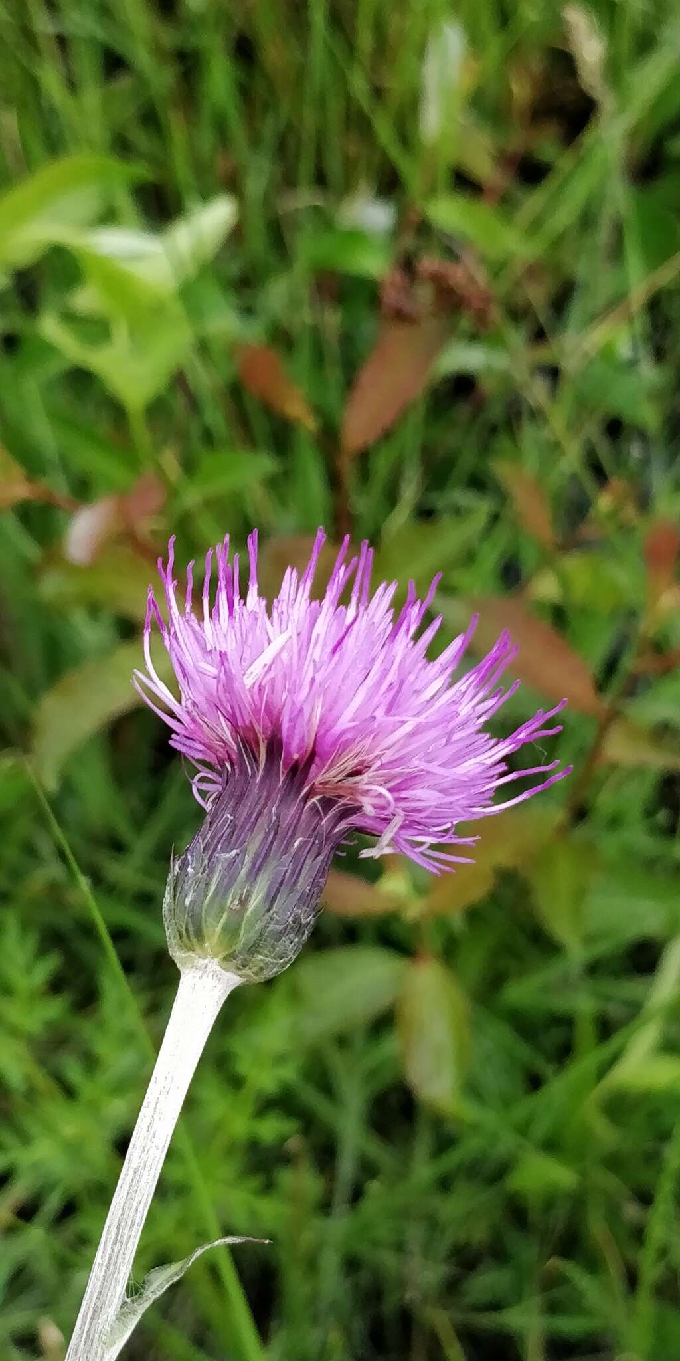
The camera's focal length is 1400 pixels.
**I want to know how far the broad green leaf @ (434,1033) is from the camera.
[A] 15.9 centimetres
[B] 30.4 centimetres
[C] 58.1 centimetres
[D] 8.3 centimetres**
[B] 30.4 centimetres

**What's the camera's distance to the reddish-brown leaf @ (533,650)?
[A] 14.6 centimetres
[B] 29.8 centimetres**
[B] 29.8 centimetres

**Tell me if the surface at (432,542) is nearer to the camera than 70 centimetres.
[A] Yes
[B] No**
[A] Yes

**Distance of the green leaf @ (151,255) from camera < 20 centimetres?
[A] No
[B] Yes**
[A] No

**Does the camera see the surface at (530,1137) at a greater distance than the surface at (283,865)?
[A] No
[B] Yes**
[B] Yes

